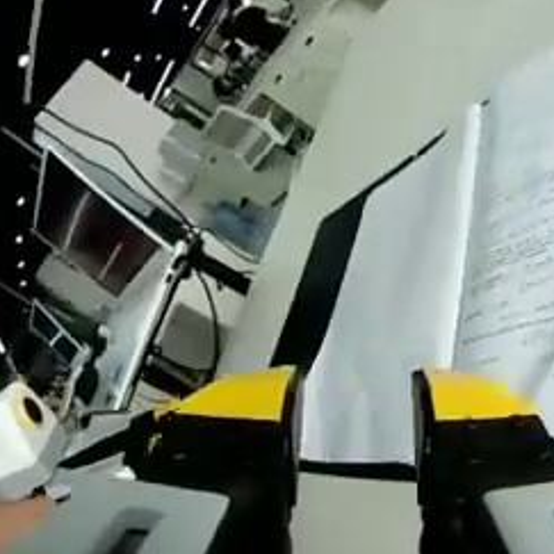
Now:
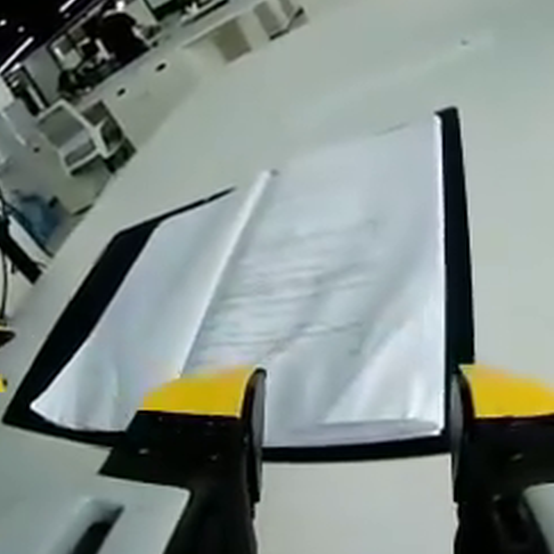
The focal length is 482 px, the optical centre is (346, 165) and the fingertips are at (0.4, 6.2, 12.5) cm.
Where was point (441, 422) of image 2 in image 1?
out of view
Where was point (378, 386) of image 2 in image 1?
out of view
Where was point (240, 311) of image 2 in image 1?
[506, 284]
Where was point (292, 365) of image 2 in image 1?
out of view
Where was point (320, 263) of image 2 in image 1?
out of view
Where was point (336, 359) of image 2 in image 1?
out of view
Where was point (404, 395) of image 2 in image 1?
out of view
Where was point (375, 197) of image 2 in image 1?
out of view
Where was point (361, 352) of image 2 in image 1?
out of view
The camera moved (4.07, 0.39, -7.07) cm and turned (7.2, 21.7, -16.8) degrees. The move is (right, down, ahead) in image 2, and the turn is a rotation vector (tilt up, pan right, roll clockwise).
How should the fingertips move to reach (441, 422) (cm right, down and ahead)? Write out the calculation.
Same point in image 1: out of view, so can't triangulate
Depth ≈ 19.4 cm
Right of the camera ≈ 4.3 cm
Down from the camera ≈ 11.7 cm
From the fingertips = (right, down, depth) − fingertips = (4.3, 11.7, 19.4) − (0.4, 6.2, 12.5) = (3.9, 5.5, 6.9) cm
Would the fingertips close on that exact spot? no
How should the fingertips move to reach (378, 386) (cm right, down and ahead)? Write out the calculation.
Same point in image 1: out of view, so can't triangulate
Depth ≈ 21.7 cm
Right of the camera ≈ 1.6 cm
Down from the camera ≈ 10.8 cm
From the fingertips = (right, down, depth) − fingertips = (1.6, 10.8, 21.7) − (0.4, 6.2, 12.5) = (1.2, 4.6, 9.2) cm
Would the fingertips close on that exact spot? no
